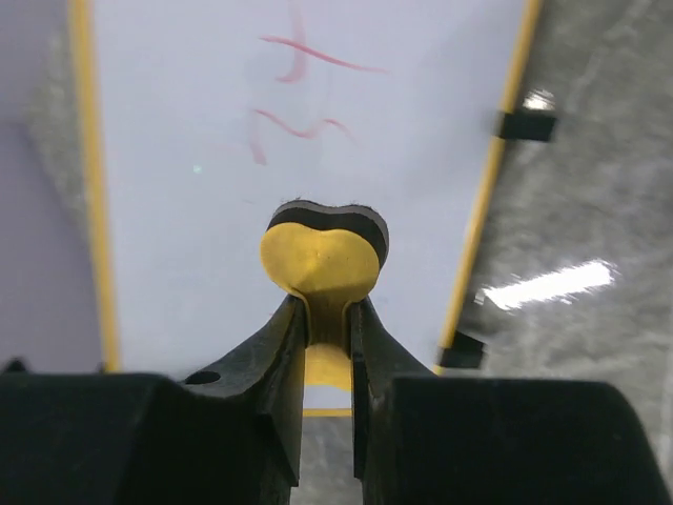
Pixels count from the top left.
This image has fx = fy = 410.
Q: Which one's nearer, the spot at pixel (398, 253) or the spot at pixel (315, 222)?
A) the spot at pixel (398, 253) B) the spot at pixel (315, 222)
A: B) the spot at pixel (315, 222)
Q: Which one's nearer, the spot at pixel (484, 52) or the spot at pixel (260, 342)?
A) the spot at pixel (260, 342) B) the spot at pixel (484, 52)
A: A) the spot at pixel (260, 342)
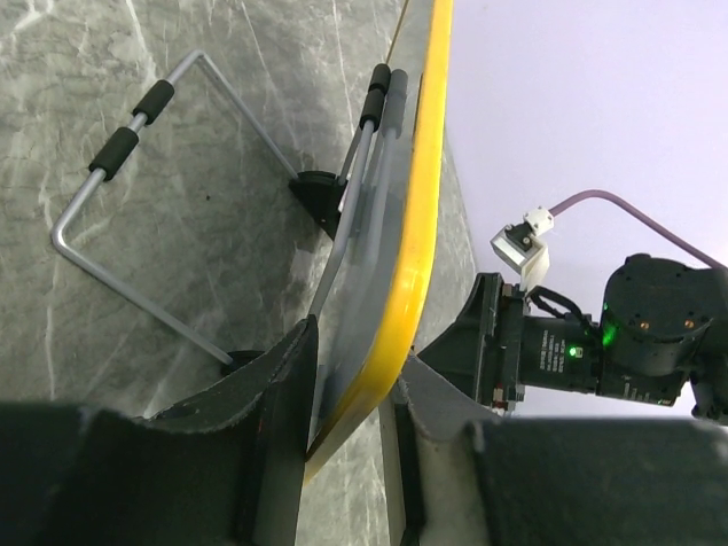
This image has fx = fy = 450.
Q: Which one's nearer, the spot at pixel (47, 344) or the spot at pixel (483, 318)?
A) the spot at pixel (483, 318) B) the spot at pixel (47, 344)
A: B) the spot at pixel (47, 344)
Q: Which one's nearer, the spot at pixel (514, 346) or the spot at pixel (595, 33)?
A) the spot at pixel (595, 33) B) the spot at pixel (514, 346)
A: B) the spot at pixel (514, 346)
